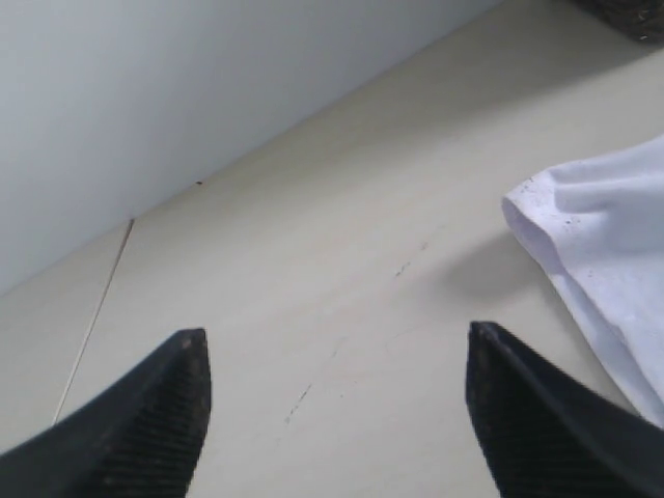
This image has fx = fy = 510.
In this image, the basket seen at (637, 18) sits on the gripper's right.
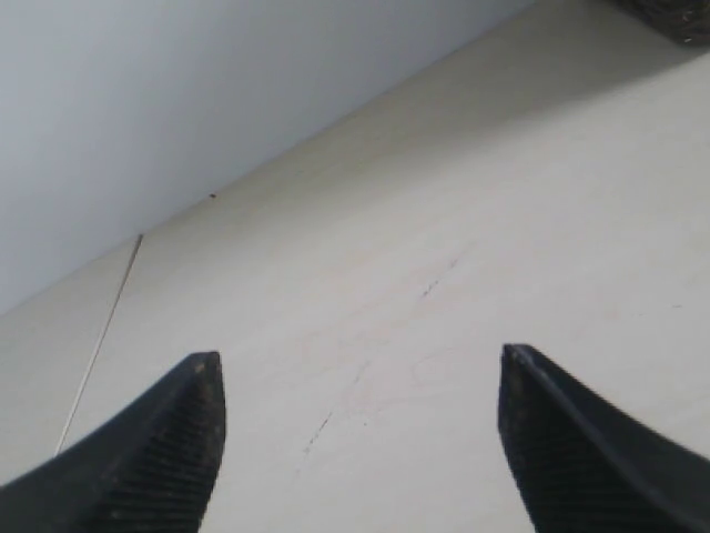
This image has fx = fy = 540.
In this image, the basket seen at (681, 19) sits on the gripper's right.
